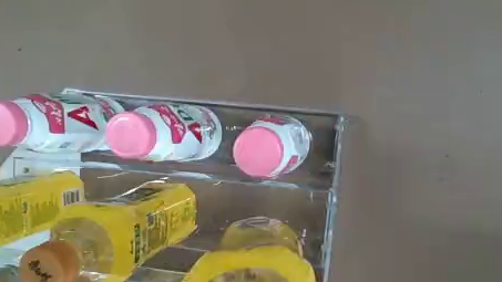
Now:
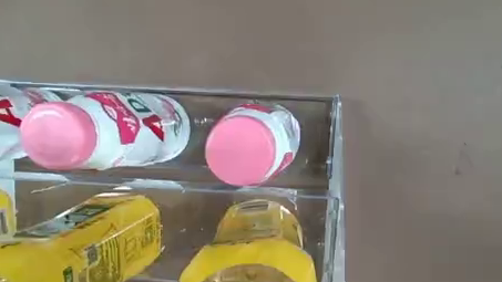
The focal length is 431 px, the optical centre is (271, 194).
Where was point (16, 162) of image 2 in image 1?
[83, 154]
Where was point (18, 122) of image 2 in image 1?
[92, 123]
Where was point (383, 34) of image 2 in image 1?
[381, 64]
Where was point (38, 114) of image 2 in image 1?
[118, 119]
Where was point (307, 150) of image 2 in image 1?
[316, 155]
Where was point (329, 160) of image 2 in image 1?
[333, 164]
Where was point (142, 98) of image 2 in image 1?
[187, 109]
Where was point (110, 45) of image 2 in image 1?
[162, 65]
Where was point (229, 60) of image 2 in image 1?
[256, 80]
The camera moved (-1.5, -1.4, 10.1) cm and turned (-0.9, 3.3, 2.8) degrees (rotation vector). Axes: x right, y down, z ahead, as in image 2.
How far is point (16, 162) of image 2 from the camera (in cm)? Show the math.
Match in image 1: (83, 154)
Lens distortion: small
Without the rotation = (83, 154) rotated by (0.9, -3.3, -2.8) degrees = (50, 156)
Disparity in x = 50 - 16 = 34 px
Pixels from centre = 50 - 271 = -221 px
Depth = (focal length · move right - pixels from centre · move ahead) / disparity = (431 · (-1.5) - (-221) · 10.1) / 34 = (-646.5 - (-2232.1)) / 34 = 1585.6 / 34 = 46.6 cm
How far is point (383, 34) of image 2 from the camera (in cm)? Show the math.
Match in image 1: (381, 64)
Lens distortion: small
Without the rotation = (381, 64) rotated by (0.9, -3.3, -2.8) degrees = (349, 54)
Disparity in x = 349 - 383 = -34 px
Pixels from centre = 349 - 271 = 78 px
Depth = (focal length · move right - pixels from centre · move ahead) / disparity = (431 · (-1.5) - 78 · 10.1) / (-34) = (-646.5 - 787.8) / (-34) = -1434.3 / (-34) = 42.2 cm
